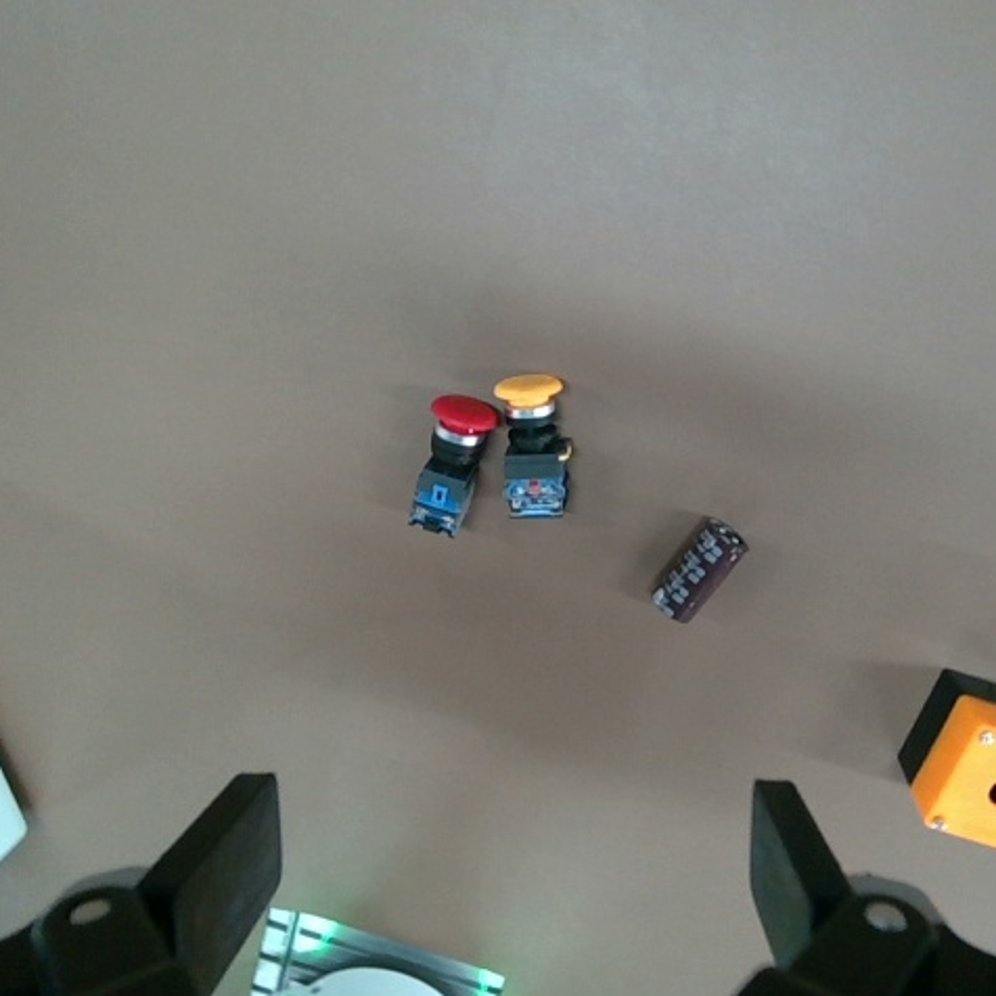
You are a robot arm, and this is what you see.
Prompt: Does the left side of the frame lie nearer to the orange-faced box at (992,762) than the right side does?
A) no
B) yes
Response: A

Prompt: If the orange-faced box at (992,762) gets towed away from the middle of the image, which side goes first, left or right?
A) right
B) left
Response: A

